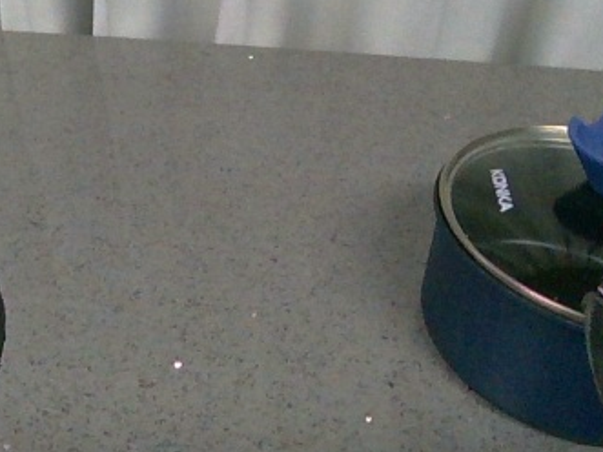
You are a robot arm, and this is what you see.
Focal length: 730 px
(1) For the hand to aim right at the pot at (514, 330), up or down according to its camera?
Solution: Down.
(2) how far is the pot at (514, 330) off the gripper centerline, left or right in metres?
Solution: Right: 0.130 meters.
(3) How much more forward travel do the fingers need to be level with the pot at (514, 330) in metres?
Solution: About 0.175 meters.
